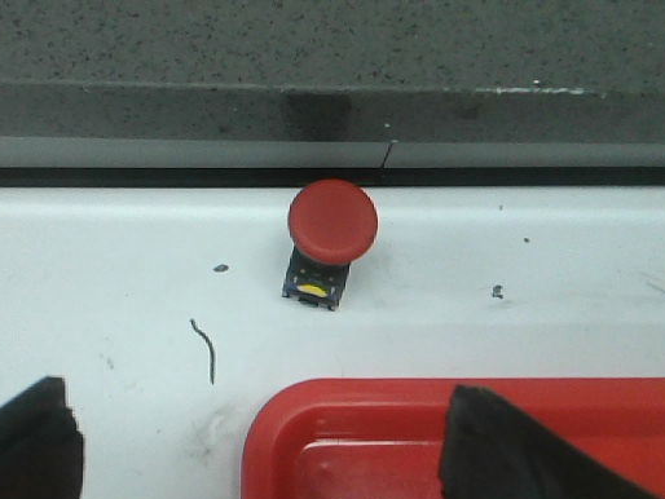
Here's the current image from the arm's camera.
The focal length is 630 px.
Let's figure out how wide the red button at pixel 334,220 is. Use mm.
37 mm

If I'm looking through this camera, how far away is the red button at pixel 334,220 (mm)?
266 mm

